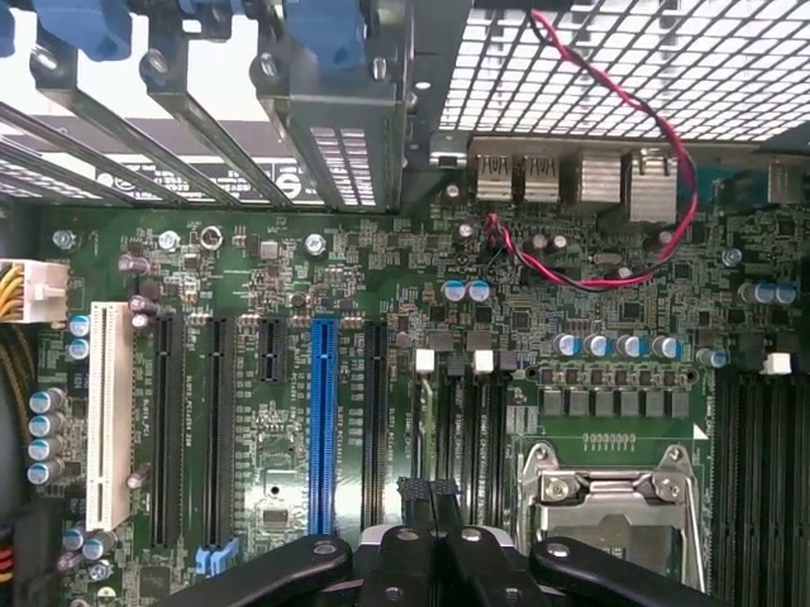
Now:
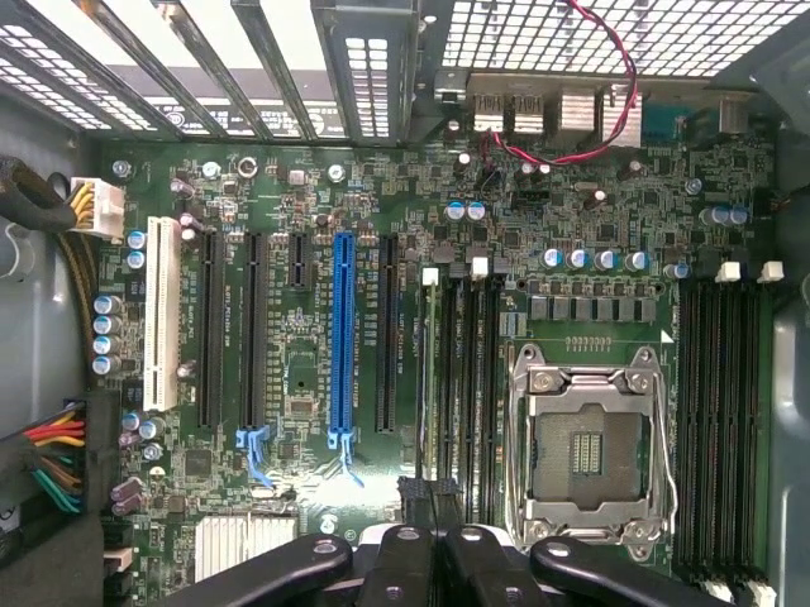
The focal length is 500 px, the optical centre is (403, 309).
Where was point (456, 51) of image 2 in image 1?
[455, 115]
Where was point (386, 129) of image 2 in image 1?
[372, 199]
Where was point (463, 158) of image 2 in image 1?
[464, 230]
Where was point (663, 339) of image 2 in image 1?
[696, 435]
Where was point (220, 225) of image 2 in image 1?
[180, 305]
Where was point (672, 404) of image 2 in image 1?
[706, 510]
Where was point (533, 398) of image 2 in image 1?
[545, 510]
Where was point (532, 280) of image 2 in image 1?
[544, 368]
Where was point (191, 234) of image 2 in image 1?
[143, 321]
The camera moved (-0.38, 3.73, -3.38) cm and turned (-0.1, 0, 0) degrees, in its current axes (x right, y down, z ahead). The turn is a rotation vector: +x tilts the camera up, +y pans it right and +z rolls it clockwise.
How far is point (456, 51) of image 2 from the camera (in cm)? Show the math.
In image 1: (455, 115)
Lens distortion: small
Corrected for the turn = (455, 115) rotated by (0.1, 0, 0) degrees = (455, 114)
Shift in y = 114 - 51 = 63 px
Pixels from centre = 114 - 309 = -195 px
Depth = (focal length * move down - pixels from centre * move ahead) / shift = (500 * 3.73 - (-195) * (-3.38)) / 63 = (1865 - 659.1) / 63 = 1205.9 / 63 = 19.1 cm
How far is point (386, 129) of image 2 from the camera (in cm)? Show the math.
In image 1: (372, 199)
Lens distortion: small
Corrected for the turn = (372, 199) rotated by (0.1, 0, 0) degrees = (372, 198)
Shift in y = 198 - 129 = 69 px
Pixels from centre = 198 - 309 = -111 px
Depth = (focal length * move down - pixels from centre * move ahead) / shift = (500 * 3.73 - (-111) * (-3.38)) / 69 = (1865 - 375.18) / 69 = 1489.82 / 69 = 21.6 cm
